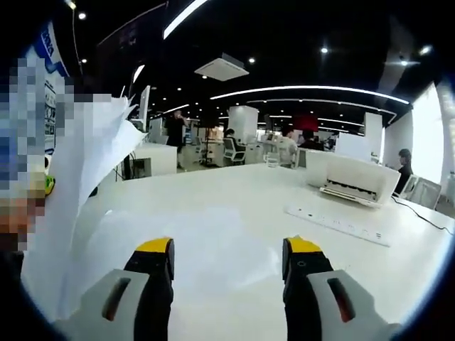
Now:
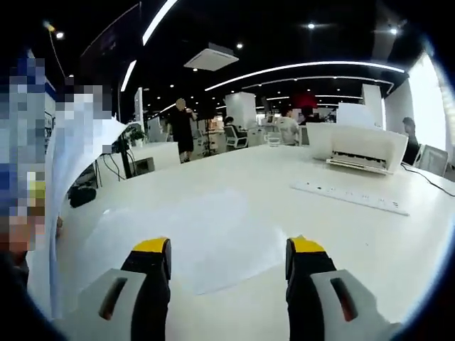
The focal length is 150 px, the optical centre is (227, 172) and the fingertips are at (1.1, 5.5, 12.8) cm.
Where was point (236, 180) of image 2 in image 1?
[235, 198]
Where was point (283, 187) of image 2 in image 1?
[277, 210]
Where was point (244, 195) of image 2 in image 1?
[242, 214]
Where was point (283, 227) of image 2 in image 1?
[274, 248]
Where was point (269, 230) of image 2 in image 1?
[262, 249]
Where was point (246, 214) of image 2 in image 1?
[243, 233]
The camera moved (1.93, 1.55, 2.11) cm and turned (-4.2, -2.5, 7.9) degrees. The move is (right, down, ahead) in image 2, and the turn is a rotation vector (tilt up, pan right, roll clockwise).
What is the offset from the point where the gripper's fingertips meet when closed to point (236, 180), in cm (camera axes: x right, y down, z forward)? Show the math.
Same point in image 1: (235, 198)
Lens distortion: small
Corrected for the turn = (235, 198) rotated by (4.2, 2.5, -7.9) degrees = (244, 185)
Parallax in x = 244 − 236 = 8 px, too small to triangulate
Depth by eye ≈ 36.4 cm
Right of the camera = (x − centre x) × depth ÷ focal length = (236 − 227) × 36.4 ÷ 150 = 2.2 cm
Down from the camera = (y − centre y) × depth ÷ focal length = (180 − 172) × 36.4 ÷ 150 = 1.9 cm
Offset = (right, down, depth) − fingertips = (2.2, 1.9, 36.4) − (1.1, 5.5, 12.8) = (1.1, -3.6, 23.6) cm
Would the fingertips close on that exact spot? no
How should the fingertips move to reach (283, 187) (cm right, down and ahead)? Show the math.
Same point in image 1: (277, 210)
Lens distortion: small
Corrected for the turn = (277, 210) rotated by (4.2, 2.5, -7.9) degrees = (288, 191)
Parallax in x = 288 − 283 = 5 px, too small to triangulate
Depth by eye ≈ 30.5 cm
Right of the camera ≈ 11.9 cm
Down from the camera ≈ 3.1 cm
Offset = (right, down, depth) − fingertips = (11.9, 3.1, 30.5) − (1.1, 5.5, 12.8) = (10.8, -2.4, 17.7) cm
Would the fingertips close on that exact spot? no
